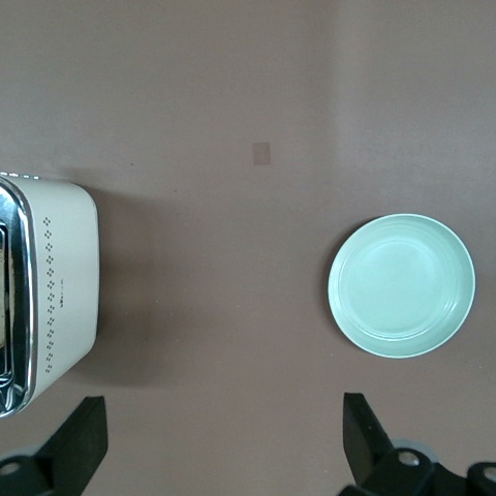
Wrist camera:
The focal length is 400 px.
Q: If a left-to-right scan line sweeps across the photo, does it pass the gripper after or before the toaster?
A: after
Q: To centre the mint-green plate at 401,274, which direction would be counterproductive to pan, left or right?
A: left
